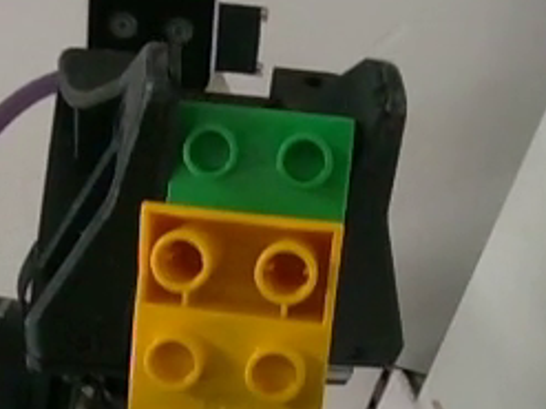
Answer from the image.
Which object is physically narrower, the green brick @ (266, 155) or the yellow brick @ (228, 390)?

The green brick

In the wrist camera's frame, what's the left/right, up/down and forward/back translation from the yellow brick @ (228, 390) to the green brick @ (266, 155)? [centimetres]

Right: 1 centimeter, up: 4 centimeters, forward: 0 centimeters

